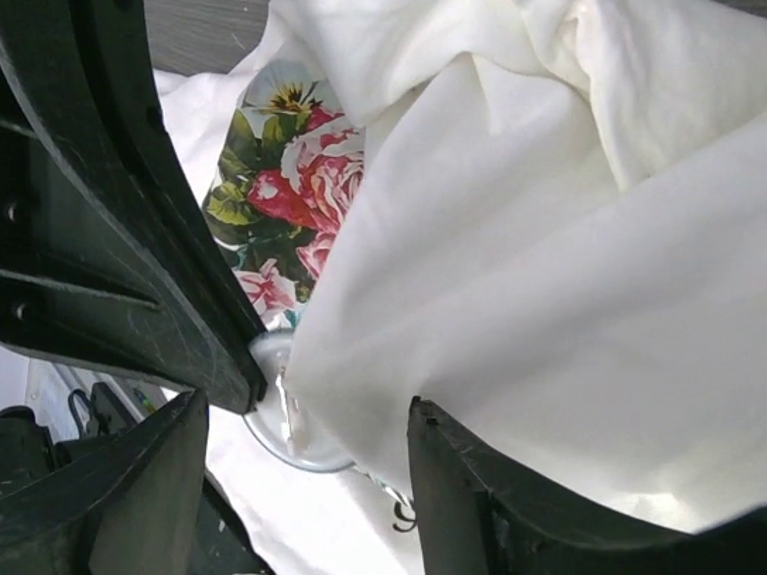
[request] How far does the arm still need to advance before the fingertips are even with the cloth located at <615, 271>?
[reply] approx. 4.1 centimetres
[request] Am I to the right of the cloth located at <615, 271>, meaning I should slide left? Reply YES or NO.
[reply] NO
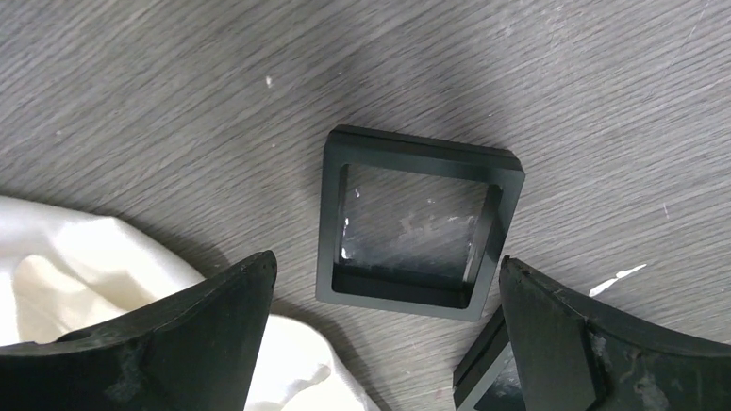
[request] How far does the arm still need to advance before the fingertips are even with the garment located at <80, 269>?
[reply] approx. 1.3 centimetres
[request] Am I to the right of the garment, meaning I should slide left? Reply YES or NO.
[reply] YES
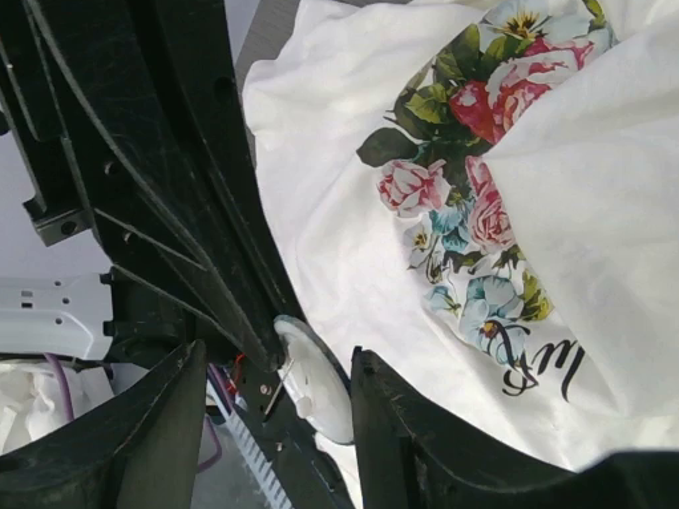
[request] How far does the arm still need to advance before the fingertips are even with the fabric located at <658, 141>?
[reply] approx. 9.6 centimetres
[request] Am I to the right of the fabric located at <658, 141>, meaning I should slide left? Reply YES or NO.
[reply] NO
